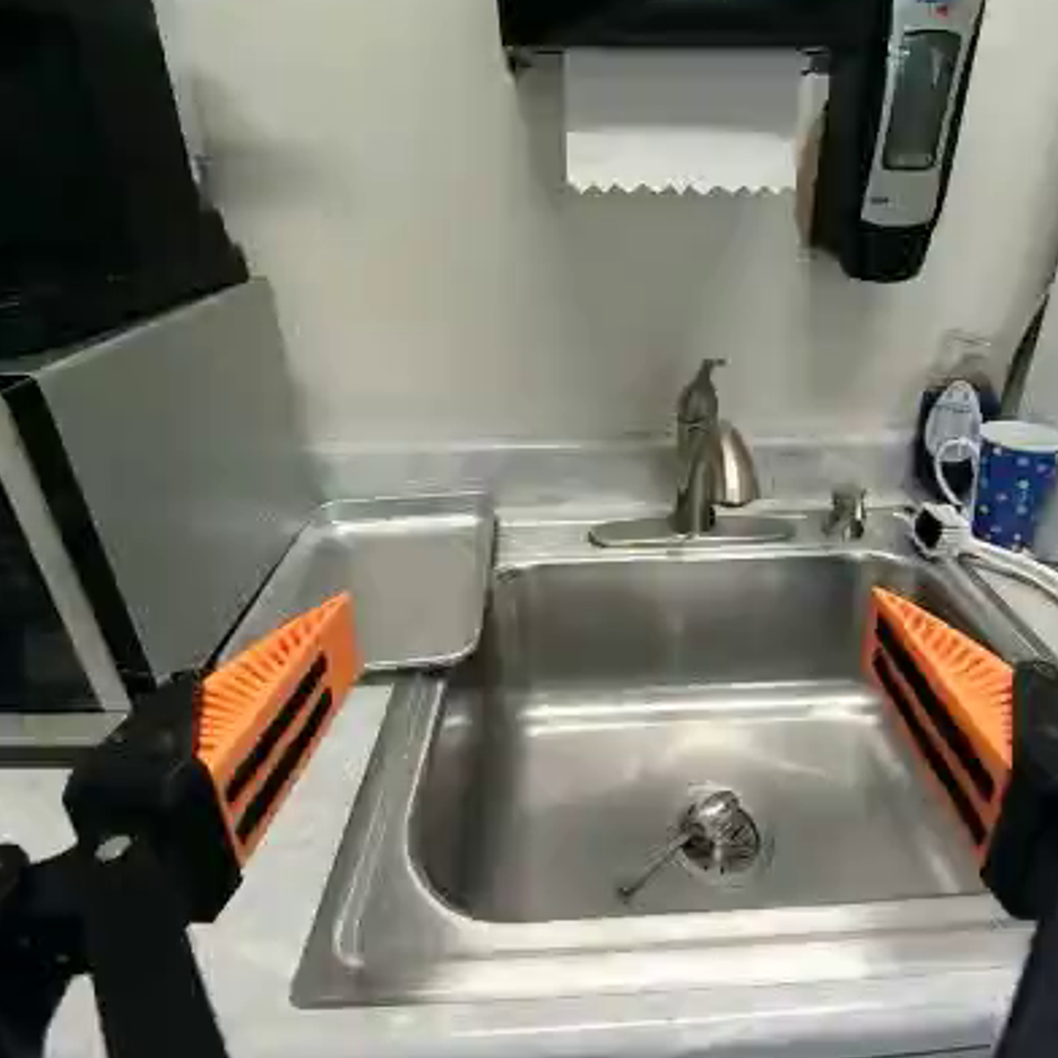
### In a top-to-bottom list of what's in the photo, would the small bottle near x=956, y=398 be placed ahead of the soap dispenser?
no

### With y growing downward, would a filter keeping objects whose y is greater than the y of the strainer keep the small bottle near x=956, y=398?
no

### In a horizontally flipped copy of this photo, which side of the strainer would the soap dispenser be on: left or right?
left

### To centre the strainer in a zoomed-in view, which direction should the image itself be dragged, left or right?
left

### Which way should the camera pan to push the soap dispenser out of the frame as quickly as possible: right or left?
left

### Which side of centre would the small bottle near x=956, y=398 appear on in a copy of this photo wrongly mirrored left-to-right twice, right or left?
right

